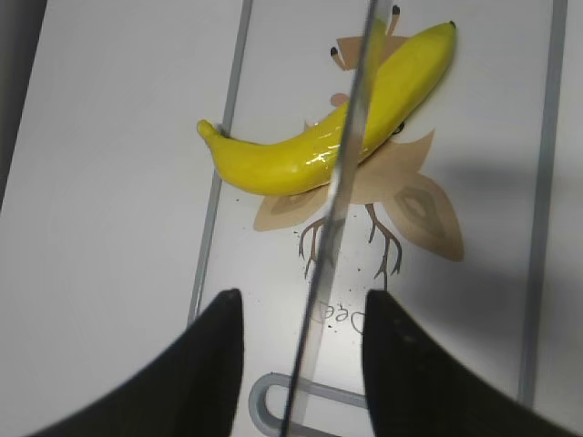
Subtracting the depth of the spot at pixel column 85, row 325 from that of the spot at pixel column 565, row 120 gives -8.0 centimeters.
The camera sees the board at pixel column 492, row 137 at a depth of 27.5 centimeters.
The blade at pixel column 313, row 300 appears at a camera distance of 29.0 centimeters.
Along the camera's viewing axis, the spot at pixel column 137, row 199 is 34.9 centimeters out.
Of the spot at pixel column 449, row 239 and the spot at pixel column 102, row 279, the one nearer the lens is the spot at pixel column 449, row 239.
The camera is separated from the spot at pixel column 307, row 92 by 31.4 centimeters.
